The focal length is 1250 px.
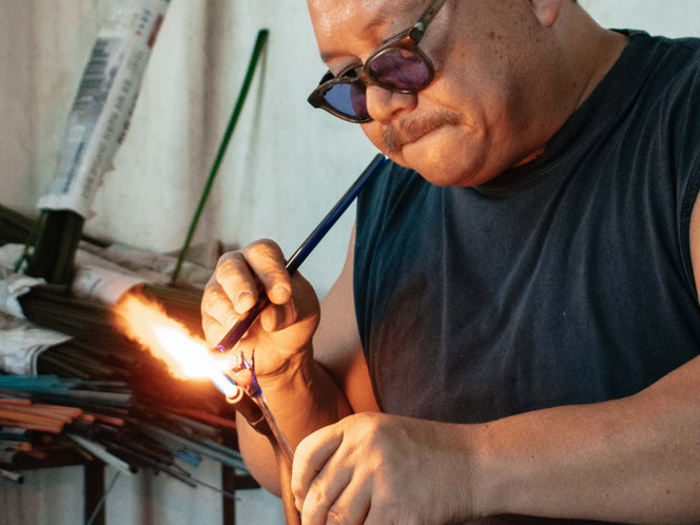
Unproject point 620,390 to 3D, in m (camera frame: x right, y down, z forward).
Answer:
(0.40, 0.19, 1.86)

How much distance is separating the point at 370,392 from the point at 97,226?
2553mm

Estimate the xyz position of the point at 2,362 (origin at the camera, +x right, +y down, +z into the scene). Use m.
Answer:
(-0.97, 0.28, 3.52)

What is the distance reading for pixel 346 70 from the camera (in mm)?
1937

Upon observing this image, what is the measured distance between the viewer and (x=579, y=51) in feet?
6.58

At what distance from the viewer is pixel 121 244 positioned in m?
4.59

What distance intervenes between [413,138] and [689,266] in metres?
0.47

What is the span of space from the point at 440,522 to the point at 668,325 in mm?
533

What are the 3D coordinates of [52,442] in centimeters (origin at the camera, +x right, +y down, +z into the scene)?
(-80, 48, 339)

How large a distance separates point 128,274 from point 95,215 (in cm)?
87

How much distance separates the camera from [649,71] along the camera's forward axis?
1.95 meters

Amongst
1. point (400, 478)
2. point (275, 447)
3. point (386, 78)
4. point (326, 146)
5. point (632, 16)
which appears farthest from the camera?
point (326, 146)

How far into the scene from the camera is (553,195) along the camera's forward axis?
201cm

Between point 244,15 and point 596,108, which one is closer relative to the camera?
point 596,108

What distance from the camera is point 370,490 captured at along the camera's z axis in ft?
4.88

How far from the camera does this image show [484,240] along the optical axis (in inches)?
83.9

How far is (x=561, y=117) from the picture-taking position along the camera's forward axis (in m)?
2.01

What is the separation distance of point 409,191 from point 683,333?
0.73 meters

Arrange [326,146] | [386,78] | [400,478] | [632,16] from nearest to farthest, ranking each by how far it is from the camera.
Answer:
[400,478] < [386,78] < [632,16] < [326,146]

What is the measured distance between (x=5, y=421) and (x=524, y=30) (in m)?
2.02

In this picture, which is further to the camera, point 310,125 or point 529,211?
point 310,125

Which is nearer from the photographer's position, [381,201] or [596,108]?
[596,108]

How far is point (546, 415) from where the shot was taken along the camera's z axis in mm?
1532
